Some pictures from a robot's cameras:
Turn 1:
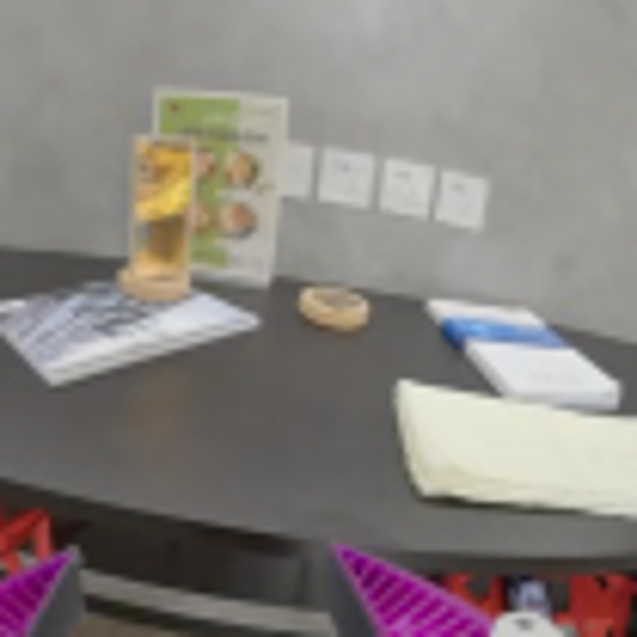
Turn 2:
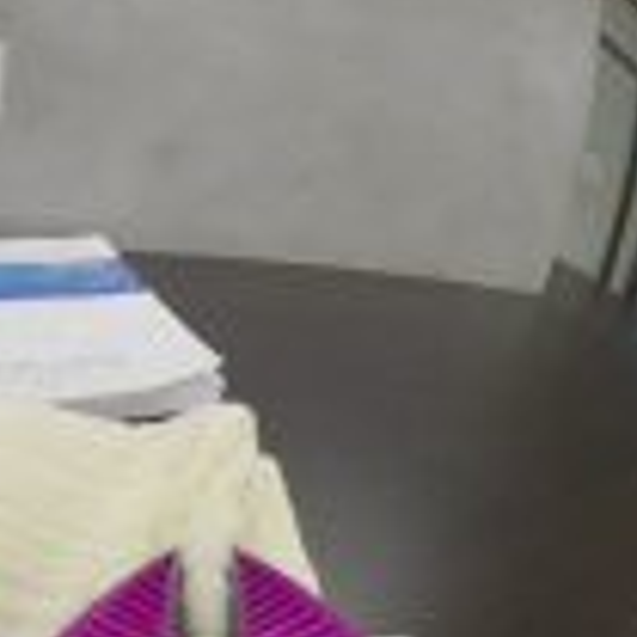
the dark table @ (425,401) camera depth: 44.0 centimeters
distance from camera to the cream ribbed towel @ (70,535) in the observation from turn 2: 17.9 centimeters
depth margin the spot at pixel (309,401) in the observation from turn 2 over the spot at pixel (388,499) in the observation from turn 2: 8.1 centimeters
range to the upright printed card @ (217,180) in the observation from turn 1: 82.1 centimeters
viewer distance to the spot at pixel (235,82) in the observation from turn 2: 56.7 centimeters
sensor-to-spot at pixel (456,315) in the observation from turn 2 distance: 67.8 centimeters
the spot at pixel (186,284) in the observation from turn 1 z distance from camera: 75.8 centimeters
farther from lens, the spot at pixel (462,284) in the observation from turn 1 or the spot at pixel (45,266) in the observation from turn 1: the spot at pixel (462,284) in the observation from turn 1
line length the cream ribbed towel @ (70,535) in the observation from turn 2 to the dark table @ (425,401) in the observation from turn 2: 32.0 centimeters
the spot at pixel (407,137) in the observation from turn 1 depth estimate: 85.8 centimeters
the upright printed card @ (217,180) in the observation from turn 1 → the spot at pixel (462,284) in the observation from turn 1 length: 46.4 centimeters
